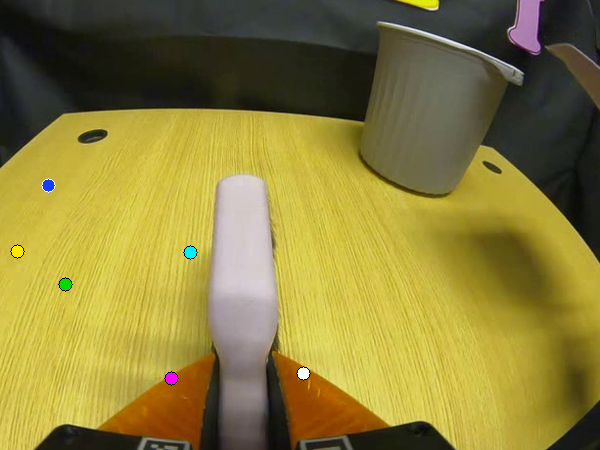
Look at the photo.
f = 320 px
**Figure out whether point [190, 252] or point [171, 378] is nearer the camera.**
Point [171, 378]

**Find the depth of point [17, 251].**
Approx. 8.7 inches

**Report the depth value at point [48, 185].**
Approx. 12.2 inches

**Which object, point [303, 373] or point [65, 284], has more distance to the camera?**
Point [65, 284]

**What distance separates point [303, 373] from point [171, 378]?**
Approx. 2.4 inches

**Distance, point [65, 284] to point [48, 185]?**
Approx. 7.8 inches

